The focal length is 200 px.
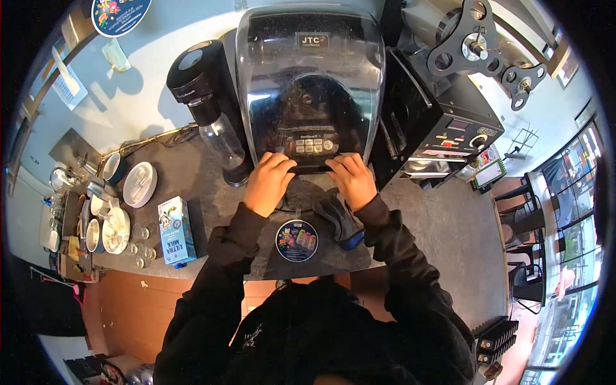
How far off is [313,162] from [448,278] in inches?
22.84

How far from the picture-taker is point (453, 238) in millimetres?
545

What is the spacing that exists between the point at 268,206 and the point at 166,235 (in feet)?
1.273

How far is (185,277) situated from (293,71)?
0.705 meters

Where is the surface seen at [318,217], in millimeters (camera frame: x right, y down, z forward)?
(30, 48, 551)

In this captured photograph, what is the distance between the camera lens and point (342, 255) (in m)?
0.529

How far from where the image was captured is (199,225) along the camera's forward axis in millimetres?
554

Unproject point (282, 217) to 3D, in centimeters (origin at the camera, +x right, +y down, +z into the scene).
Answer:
(-7.4, 4.9, 57.0)

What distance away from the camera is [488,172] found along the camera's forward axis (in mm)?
545

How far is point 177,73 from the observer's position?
0.250 meters

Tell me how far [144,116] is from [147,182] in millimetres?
285

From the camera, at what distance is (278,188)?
0.338m

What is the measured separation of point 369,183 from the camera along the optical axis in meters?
0.352

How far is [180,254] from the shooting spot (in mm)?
460

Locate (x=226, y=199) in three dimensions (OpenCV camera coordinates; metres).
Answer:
(-0.255, -0.003, 0.585)

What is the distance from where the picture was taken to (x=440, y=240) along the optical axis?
0.548 m
